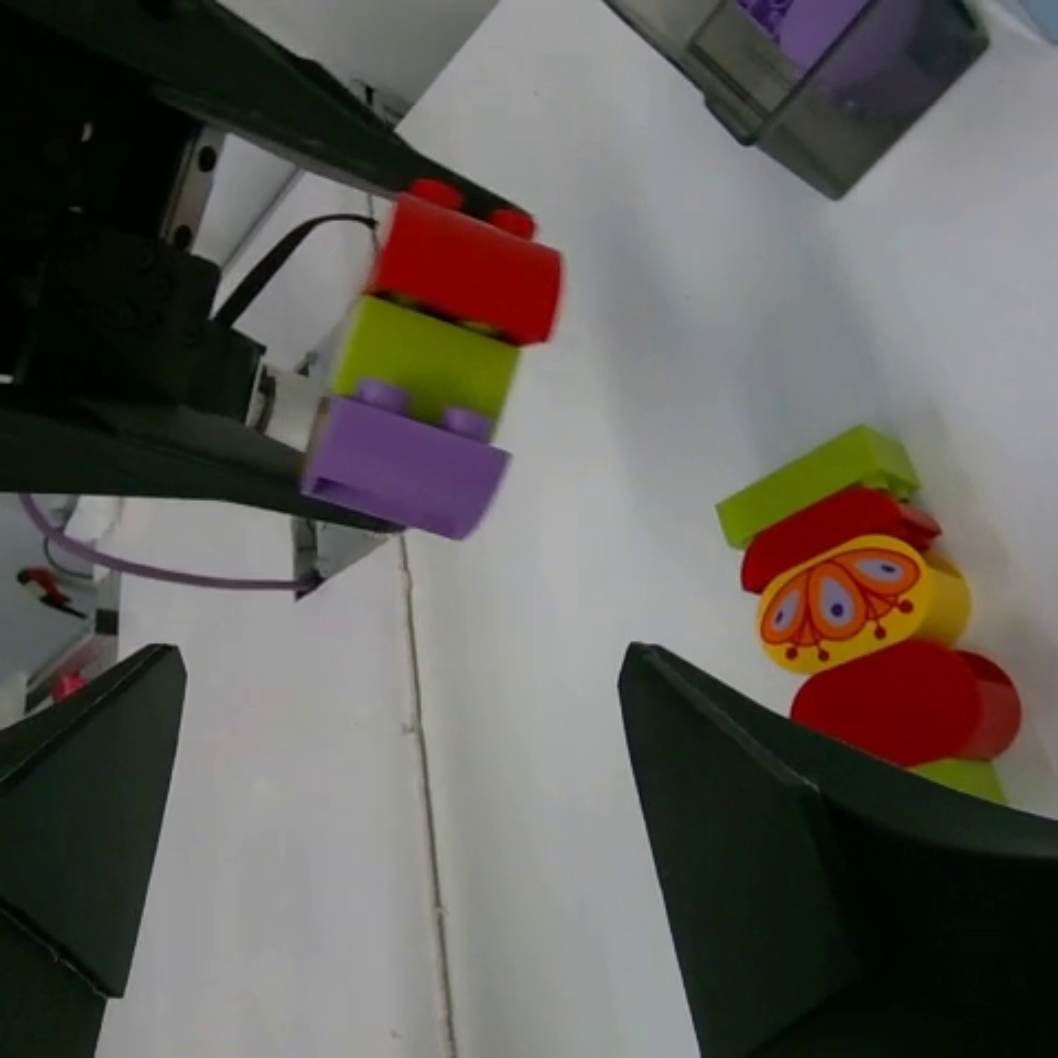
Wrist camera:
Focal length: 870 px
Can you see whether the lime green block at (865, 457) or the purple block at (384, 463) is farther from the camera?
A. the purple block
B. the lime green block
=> B.
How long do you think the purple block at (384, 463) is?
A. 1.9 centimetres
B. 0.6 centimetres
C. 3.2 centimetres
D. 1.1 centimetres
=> C.
